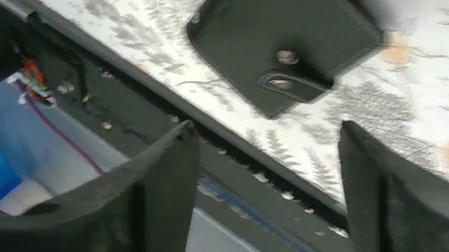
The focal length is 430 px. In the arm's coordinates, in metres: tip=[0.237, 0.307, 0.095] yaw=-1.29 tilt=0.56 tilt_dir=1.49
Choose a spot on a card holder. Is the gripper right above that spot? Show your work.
Card holder: pixel (283, 30)
Spot straight below the gripper: (352, 27)
Gap right in the image ≈ -0.036 m
Gap up in the image ≈ -0.013 m
Image right, in the arm's axes = (cos(yaw), sin(yaw)) = (cos(-1.29), sin(-1.29)) = (0.277, -0.961)
Image up, in the arm's axes = (-sin(yaw), cos(yaw)) = (0.961, 0.277)
Move = gap right × image right + gap up × image up = -0.036 × (0.277, -0.961) + (-0.013) × (0.961, 0.277) = (-0.022, 0.031) m
Target = tip + move = (0.237, 0.307) + (-0.022, 0.031) = (0.215, 0.338) m
Length of the move = √((-0.022)² + 0.031²) = 0.038 m
Lined up (within 0.02 m)? 0.038 ≥ 0.02, so no
